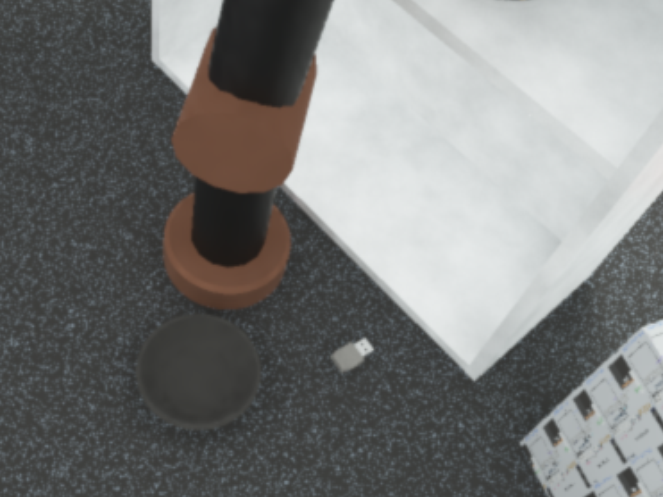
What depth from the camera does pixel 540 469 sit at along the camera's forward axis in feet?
2.224

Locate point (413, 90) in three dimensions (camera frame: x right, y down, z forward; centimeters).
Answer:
(7.7, -14.9, 82.7)

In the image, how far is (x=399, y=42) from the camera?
0.804m

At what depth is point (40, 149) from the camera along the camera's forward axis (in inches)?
29.88

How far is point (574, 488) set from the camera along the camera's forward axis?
64.1 cm

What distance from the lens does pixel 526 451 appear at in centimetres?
69.1

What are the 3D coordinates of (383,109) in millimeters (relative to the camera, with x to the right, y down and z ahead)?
(49, -132, 837)

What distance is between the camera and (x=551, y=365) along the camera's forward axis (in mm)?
738

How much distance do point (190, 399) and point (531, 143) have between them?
0.354m

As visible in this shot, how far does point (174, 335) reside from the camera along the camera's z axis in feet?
2.219

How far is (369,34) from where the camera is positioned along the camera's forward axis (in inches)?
32.68

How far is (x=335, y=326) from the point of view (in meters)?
0.721

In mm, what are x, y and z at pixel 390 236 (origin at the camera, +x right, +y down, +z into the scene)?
(51, -10, 763)
